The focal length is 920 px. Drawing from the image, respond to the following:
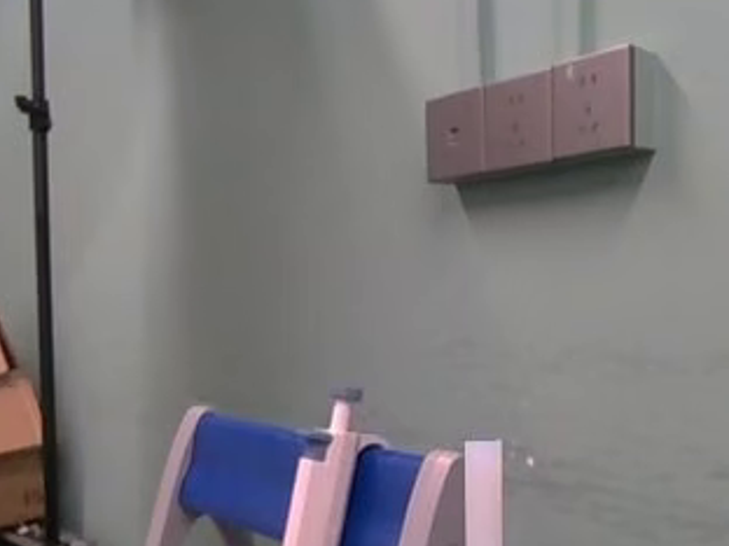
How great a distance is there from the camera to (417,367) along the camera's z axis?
103.7cm

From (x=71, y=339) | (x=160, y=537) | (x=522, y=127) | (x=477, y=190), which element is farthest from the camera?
(x=71, y=339)

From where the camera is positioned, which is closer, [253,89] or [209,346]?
[253,89]

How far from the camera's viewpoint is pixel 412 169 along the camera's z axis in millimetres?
1051

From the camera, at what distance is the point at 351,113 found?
3.737 ft

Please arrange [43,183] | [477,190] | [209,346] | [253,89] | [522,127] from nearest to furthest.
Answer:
[522,127] < [477,190] < [43,183] < [253,89] < [209,346]

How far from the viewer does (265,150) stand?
1.291m

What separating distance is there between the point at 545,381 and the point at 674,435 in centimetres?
15.1

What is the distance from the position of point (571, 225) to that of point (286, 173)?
488 mm

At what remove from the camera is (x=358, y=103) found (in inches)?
44.52

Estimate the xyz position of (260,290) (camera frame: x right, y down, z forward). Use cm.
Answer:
(-14.3, 2.7, 130.0)

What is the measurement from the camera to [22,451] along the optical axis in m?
1.811

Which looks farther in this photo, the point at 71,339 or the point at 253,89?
the point at 71,339

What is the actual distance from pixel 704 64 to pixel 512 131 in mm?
188

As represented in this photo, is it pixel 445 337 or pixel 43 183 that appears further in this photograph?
pixel 43 183

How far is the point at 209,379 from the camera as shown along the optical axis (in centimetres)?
141.0

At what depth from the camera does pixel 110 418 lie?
5.586ft

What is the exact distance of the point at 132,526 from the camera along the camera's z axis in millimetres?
1636

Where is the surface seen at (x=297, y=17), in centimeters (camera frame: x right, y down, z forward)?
(-8.3, -32.4, 123.2)

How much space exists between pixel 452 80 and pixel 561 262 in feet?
0.814

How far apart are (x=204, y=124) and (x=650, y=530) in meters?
0.919

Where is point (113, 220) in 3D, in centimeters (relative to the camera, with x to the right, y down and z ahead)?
(-44.1, -8.9, 168.2)

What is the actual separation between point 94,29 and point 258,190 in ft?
2.065
